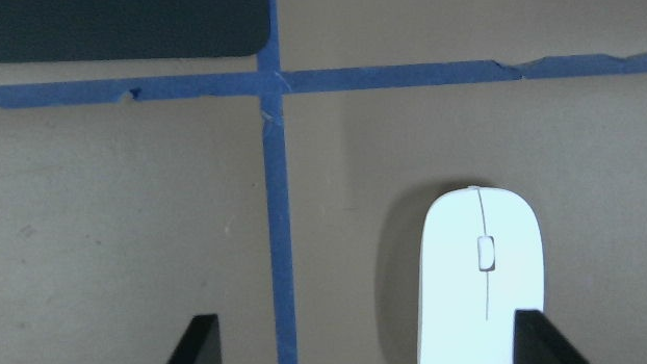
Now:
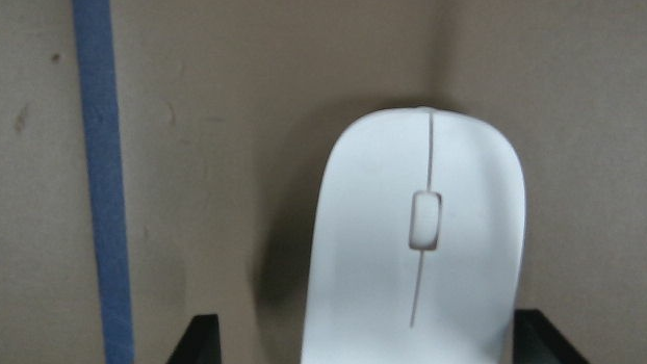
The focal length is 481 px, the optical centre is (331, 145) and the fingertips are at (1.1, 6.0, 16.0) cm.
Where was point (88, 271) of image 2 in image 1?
[269, 317]
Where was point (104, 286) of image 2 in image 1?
[279, 326]
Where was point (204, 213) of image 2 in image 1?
[343, 269]
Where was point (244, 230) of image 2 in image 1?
[368, 277]
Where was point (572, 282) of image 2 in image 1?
[575, 283]
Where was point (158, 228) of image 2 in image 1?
[314, 282]
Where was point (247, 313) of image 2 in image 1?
[372, 336]
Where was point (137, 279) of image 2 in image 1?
[301, 319]
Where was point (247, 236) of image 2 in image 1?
[370, 282]
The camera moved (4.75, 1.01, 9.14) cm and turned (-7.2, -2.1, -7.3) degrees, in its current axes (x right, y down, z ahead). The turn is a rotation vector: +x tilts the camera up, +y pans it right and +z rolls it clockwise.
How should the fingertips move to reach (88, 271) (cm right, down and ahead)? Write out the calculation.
Match in image 1: (269, 317)
Lens distortion: small
Corrected for the turn = (269, 317) rotated by (7.2, 2.1, 7.3) degrees = (272, 243)
Disparity in x = 272 - 88 = 184 px
Pixels from centre = 272 - 331 = -59 px
Depth = (focal length * move right - pixels from centre * move ahead) / disparity = (481 * 4.75 - (-59) * 9.14) / 184 = (2284.75 - (-539.26)) / 184 = 2824.01 / 184 = 15.3 cm
Right of the camera = (x - centre x) * depth / focal length = (88 - 331) * 15.3 / 481 = -7.7 cm
Down from the camera = (y - centre y) * depth / focal length = (271 - 145) * 15.3 / 481 = 4.0 cm
From the fingertips = (right, down, depth) - fingertips = (-7.7, 4.0, 15.3) - (1.1, 6.0, 16.0) = (-8.8, -2.0, -0.7) cm
Would the fingertips close on that exact spot? no
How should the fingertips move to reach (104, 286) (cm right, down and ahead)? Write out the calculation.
Match in image 1: (279, 326)
Lens distortion: small
Corrected for the turn = (279, 326) rotated by (7.2, 2.1, 7.3) degrees = (280, 253)
Disparity in x = 280 - 104 = 176 px
Pixels from centre = 280 - 331 = -51 px
Depth = (focal length * move right - pixels from centre * move ahead) / disparity = (481 * 4.75 - (-51) * 9.14) / 176 = (2284.75 - (-466.14)) / 176 = 2750.89 / 176 = 15.6 cm
Right of the camera = (x - centre x) * depth / focal length = (104 - 331) * 15.6 / 481 = -7.4 cm
Down from the camera = (y - centre y) * depth / focal length = (286 - 145) * 15.6 / 481 = 4.6 cm
From the fingertips = (right, down, depth) - fingertips = (-7.4, 4.6, 15.6) - (1.1, 6.0, 16.0) = (-8.5, -1.4, -0.4) cm
Would the fingertips close on that exact spot? no
